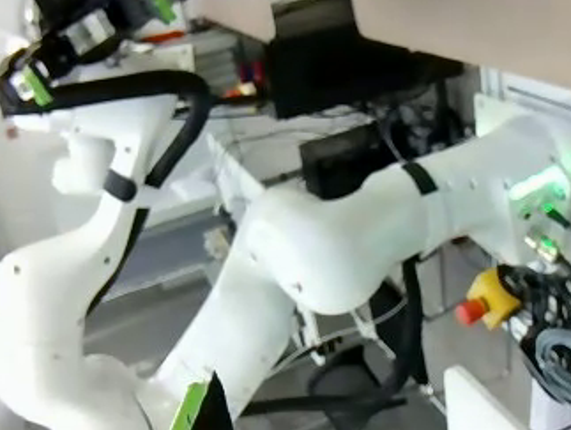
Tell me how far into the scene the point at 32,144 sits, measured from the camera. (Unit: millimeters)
~5512 mm
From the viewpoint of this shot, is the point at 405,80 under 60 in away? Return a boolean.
false
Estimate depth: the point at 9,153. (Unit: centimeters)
~546.0 cm
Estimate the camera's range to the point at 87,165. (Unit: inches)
~61.8 in
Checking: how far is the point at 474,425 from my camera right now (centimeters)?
~104.3 cm
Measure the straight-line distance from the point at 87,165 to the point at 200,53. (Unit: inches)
~32.4 in
